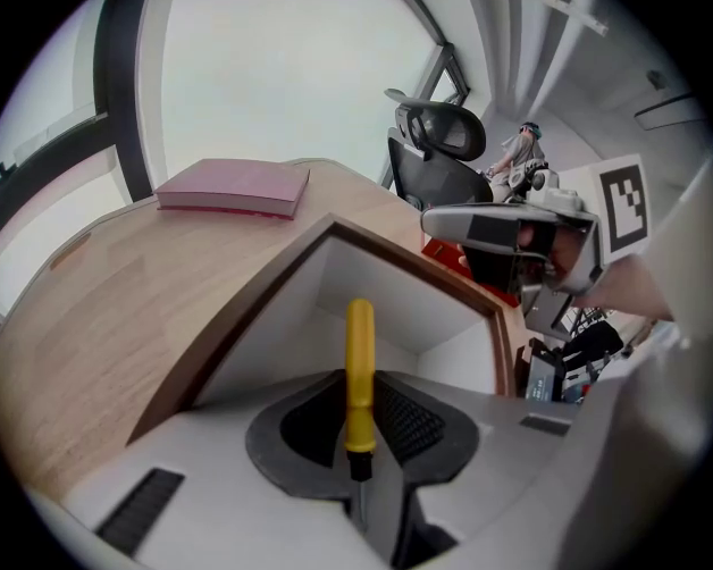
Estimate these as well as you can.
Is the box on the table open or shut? The box is open at the top.
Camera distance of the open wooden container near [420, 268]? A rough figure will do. About 4 inches.
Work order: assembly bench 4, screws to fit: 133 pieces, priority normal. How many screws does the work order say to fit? 133 pieces
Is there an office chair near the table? Yes, there is a dark office chair beyond the table.
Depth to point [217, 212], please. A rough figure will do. About 8 inches.
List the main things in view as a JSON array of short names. ["screwdriver", "gripper", "open box", "pink book-like object", "table", "office chair", "second gripper with a square marker", "person", "window"]
